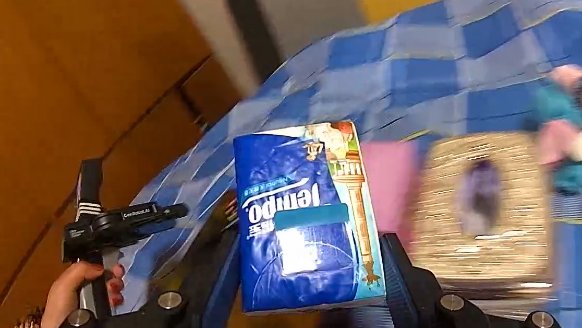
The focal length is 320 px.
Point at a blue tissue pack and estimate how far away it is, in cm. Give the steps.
Position in the image: (307, 217)
Opposite edges: (239, 222), (372, 211)
Apparent size = √((372 - 239)² + (222 - 211)²) = 133 px
True size ≈ 4.8 cm
Depth = focal length × true size / apparent size = 320 × 4.8 / 133 = 11.5 cm
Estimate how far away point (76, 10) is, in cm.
92.7
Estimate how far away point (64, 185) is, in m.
0.845
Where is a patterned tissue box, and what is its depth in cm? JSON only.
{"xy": [482, 211], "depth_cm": 21.5}
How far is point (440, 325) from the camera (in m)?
0.068
